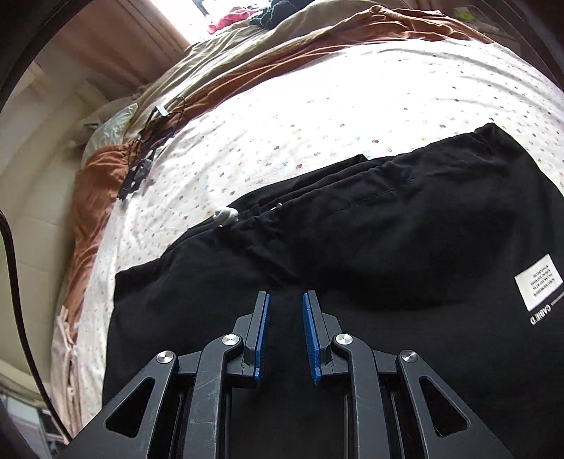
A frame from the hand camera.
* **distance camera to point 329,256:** 12 cm
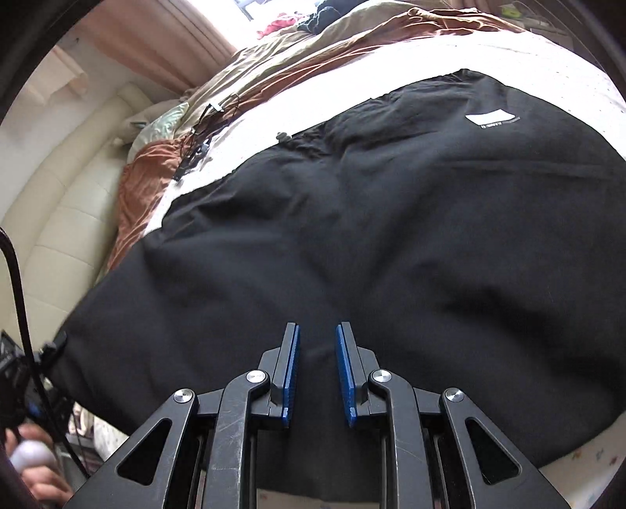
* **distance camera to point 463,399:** 6 cm
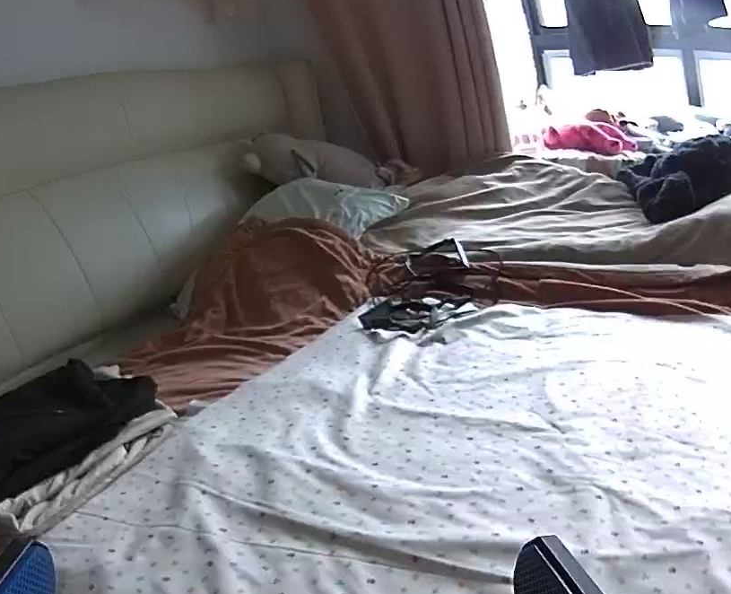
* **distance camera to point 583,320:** 91 cm
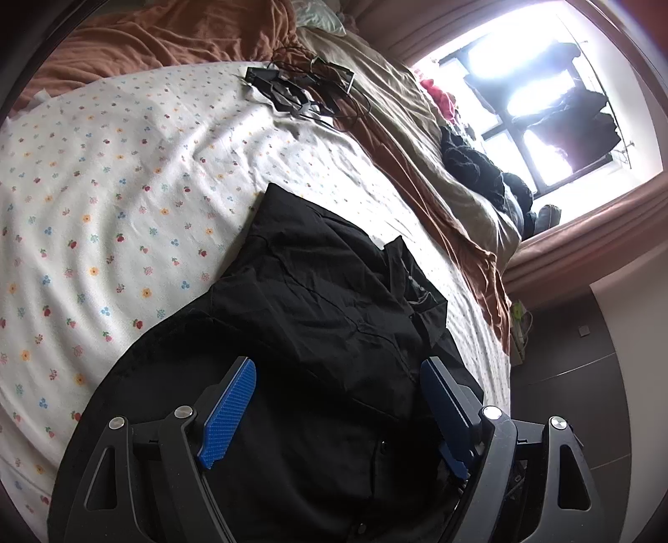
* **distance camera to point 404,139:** 61 cm
